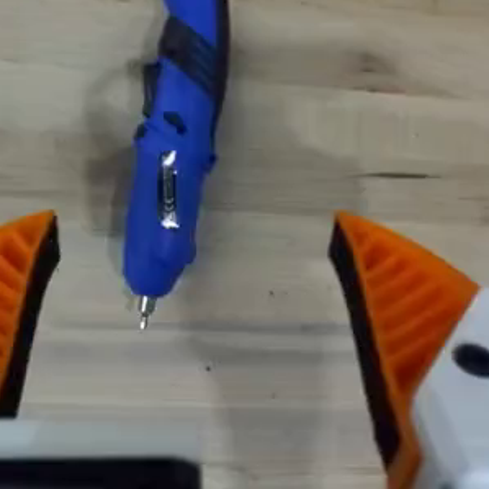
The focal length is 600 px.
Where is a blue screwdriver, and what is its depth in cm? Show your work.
Pixel: (187, 74)
Edges: (136, 150), (215, 161)
Apparent size = sqrt((215 - 136)^2 + (161 - 150)^2) = 80 px
True size ≈ 5.2 cm
Depth = focal length * true size / apparent size = 600 * 5.2 / 80 = 39.0 cm
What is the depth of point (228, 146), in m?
0.422
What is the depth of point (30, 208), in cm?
41.3
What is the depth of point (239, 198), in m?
0.428
